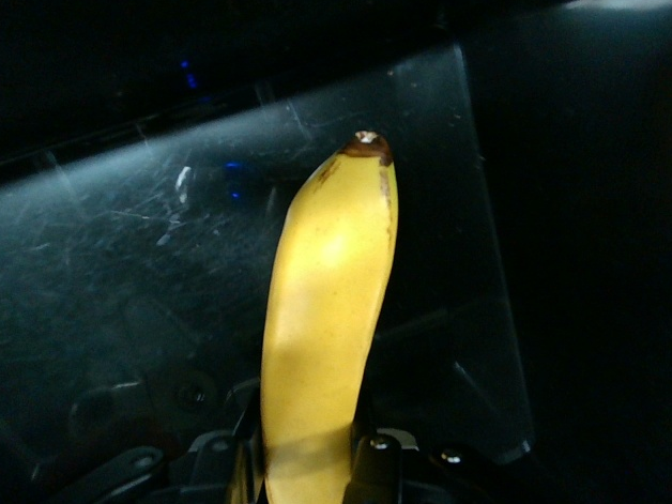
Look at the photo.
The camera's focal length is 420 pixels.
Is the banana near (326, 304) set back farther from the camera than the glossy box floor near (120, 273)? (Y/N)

N

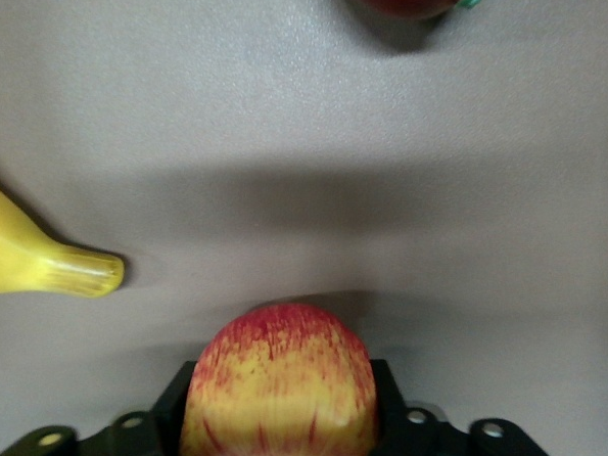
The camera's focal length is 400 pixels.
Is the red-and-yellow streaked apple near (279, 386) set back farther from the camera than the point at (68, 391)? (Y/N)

N

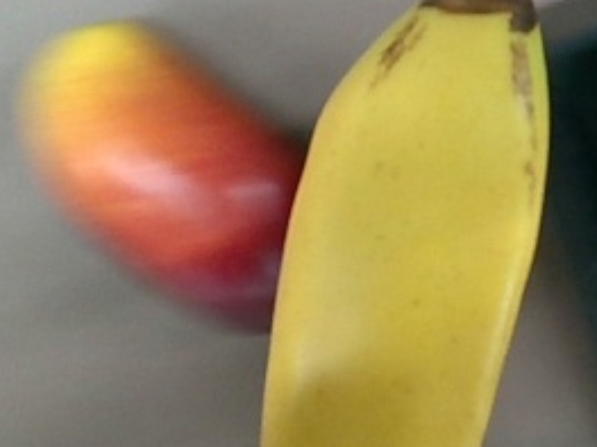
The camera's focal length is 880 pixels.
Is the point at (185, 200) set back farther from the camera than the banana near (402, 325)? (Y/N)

Y

